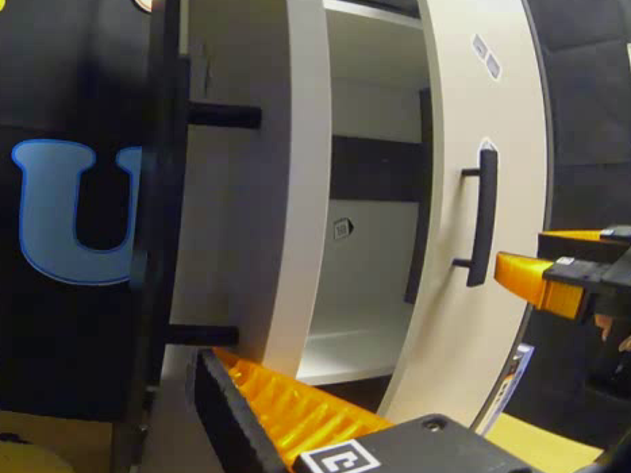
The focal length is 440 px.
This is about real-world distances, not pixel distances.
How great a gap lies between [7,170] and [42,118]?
14.7cm

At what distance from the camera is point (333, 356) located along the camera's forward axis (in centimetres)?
56.4

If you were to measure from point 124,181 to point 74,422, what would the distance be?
0.60 metres

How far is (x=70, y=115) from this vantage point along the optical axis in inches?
28.80

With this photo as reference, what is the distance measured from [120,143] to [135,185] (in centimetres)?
10.5

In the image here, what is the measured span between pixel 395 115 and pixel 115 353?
79.6cm

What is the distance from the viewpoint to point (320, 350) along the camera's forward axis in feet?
1.90

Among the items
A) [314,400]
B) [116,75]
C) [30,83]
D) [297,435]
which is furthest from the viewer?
[116,75]

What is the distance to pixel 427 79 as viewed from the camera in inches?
28.63

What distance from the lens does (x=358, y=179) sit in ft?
2.55

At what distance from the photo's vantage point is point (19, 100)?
2.180 feet

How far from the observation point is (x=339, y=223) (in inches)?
30.52

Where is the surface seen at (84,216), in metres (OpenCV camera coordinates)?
(-0.462, -0.038, 0.780)

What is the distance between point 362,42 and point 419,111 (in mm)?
307

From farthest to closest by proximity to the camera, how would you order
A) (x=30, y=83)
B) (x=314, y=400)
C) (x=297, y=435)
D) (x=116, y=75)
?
(x=116, y=75)
(x=30, y=83)
(x=314, y=400)
(x=297, y=435)

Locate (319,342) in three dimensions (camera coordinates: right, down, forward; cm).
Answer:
(1.8, 17.0, 62.0)

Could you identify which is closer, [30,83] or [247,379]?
[247,379]

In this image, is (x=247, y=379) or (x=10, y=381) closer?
(x=247, y=379)

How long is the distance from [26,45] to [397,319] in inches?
37.62

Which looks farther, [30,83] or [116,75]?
[116,75]

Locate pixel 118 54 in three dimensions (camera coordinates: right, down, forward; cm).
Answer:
(-39.6, -44.2, 77.2)

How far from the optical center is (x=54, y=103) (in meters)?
0.71

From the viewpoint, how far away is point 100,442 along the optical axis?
68.8 centimetres
